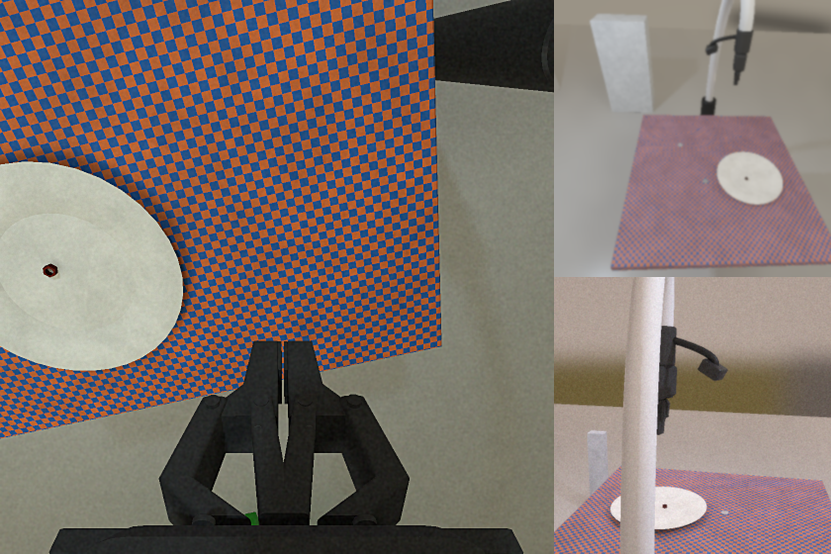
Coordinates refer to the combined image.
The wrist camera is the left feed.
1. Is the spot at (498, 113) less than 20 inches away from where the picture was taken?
No
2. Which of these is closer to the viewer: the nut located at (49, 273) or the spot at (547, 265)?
The nut located at (49, 273)
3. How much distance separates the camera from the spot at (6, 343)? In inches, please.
18.9 inches
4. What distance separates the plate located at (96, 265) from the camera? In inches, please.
17.6 inches
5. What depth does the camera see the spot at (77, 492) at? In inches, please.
67.8 inches
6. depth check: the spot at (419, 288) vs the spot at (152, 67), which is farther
The spot at (419, 288)
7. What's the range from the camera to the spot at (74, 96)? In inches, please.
14.5 inches
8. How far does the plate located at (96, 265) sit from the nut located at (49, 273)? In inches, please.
2.1 inches
